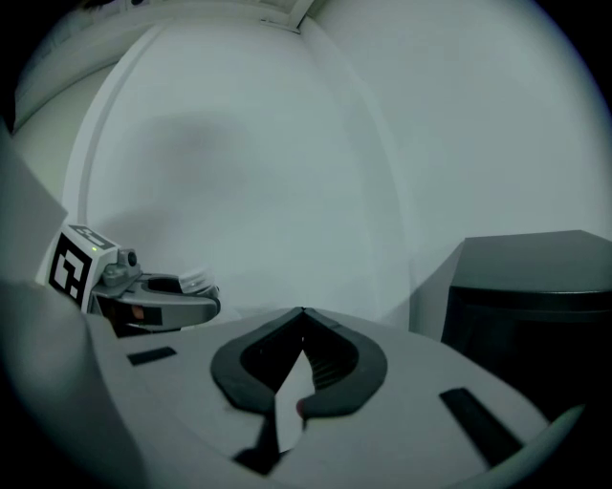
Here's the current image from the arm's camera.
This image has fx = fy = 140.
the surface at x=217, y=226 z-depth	32.2cm.
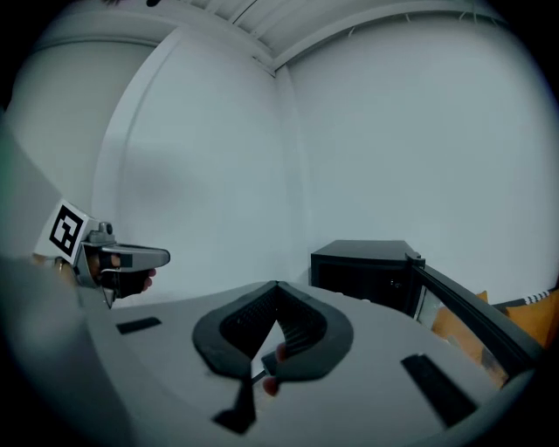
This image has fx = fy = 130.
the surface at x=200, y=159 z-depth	51.7cm.
